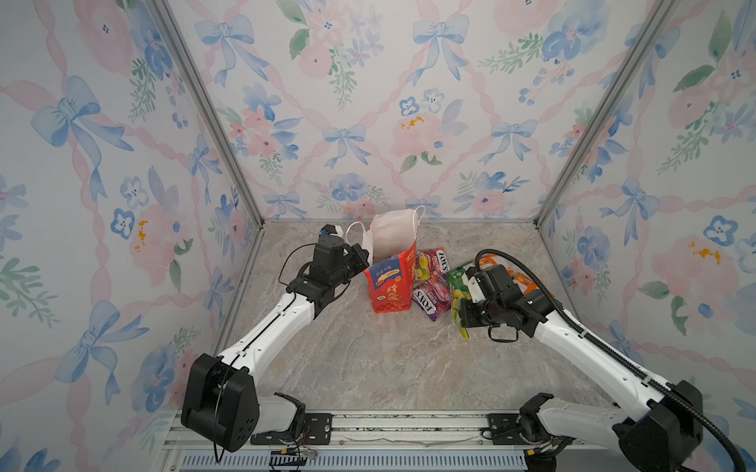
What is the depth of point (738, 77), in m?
0.570
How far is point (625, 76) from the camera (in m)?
0.807
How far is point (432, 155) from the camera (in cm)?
104.6
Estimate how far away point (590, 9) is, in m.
0.729
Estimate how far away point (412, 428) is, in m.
0.771
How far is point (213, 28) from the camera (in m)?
0.749
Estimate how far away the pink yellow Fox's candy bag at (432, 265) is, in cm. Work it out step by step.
Edges: (432, 247), (432, 283)
Physical span ≈ 13.6 cm
Span in pixels = 283 − 247 = 36 px
Focal length ≈ 290 px
Depth = focal length × physical span ÷ span in pixels = 290 × 13.6 ÷ 36 = 109.6 cm
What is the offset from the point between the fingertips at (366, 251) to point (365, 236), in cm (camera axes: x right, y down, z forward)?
-0.3, -4.4, 1.6
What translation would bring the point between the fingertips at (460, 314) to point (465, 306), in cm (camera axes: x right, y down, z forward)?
-1.5, -4.1, -10.1
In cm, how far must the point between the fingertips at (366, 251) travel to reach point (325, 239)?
20.7
